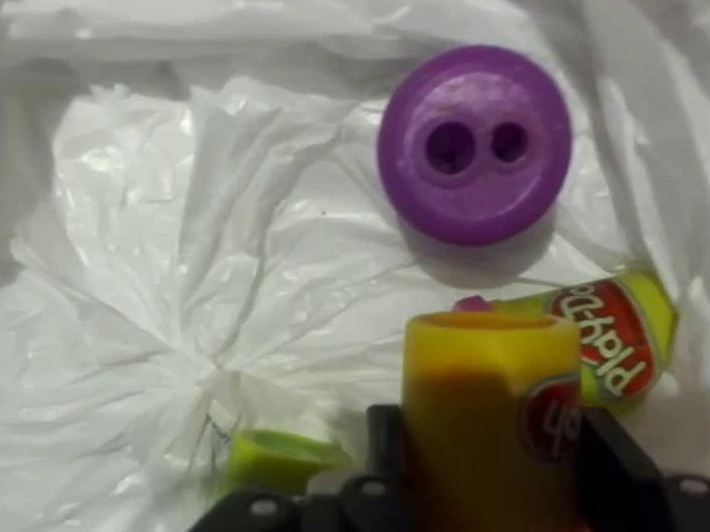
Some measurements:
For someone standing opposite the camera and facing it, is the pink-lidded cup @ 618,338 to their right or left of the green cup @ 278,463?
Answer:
left
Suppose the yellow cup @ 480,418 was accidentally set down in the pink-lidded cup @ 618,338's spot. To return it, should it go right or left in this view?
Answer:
left
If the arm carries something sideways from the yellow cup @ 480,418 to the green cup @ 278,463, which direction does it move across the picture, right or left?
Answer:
left
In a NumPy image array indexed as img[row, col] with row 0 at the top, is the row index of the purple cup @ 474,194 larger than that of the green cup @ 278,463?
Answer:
no
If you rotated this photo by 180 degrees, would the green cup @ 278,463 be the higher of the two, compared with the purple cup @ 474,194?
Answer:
yes
